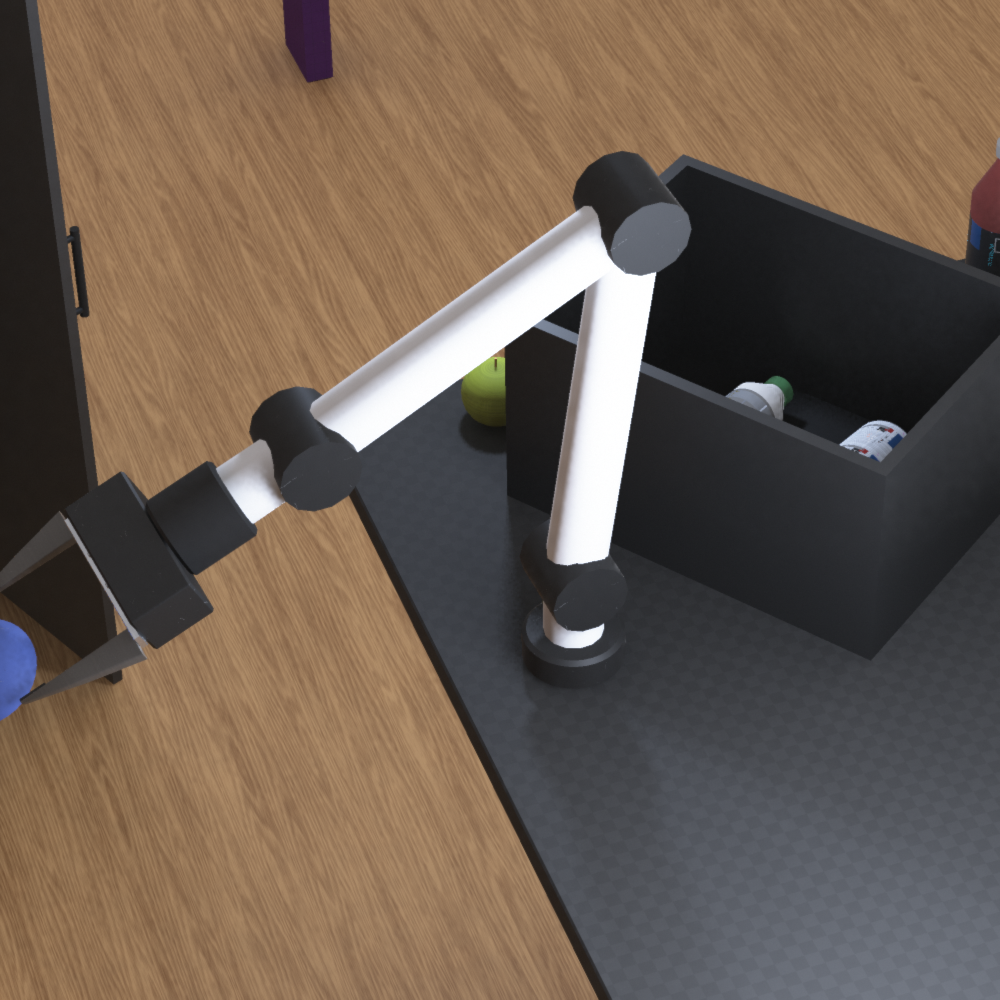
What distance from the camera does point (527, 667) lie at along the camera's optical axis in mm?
2976

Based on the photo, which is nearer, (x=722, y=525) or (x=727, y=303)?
(x=722, y=525)

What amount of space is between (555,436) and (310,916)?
936 millimetres

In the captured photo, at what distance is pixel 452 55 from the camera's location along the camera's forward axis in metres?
5.098

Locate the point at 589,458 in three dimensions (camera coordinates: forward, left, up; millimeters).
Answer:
(2814, -76, 35)

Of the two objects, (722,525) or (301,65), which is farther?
(301,65)

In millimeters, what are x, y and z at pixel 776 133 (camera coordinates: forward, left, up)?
(4930, -411, 545)

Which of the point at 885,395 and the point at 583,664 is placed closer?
the point at 583,664

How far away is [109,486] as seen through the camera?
2.722 meters

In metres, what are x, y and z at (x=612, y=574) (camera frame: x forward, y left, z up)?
(2.891, -0.098, -0.065)

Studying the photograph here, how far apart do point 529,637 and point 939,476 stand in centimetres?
39.2

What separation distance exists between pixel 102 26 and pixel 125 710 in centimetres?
151.5

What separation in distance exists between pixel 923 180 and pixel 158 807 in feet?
5.260

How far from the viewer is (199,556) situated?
8.844 feet

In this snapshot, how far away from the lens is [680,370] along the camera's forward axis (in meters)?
3.292

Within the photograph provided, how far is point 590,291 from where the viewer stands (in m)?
2.726

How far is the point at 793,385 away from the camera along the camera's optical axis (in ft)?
10.716

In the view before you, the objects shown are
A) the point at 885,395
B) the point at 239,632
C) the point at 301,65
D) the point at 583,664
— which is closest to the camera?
the point at 583,664

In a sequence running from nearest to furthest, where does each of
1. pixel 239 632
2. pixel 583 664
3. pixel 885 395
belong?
pixel 583 664 → pixel 885 395 → pixel 239 632

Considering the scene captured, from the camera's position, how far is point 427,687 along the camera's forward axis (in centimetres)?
406.4

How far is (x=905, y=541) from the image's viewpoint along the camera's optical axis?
9.646 ft

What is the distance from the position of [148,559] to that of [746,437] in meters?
0.561

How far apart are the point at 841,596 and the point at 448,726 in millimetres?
1133
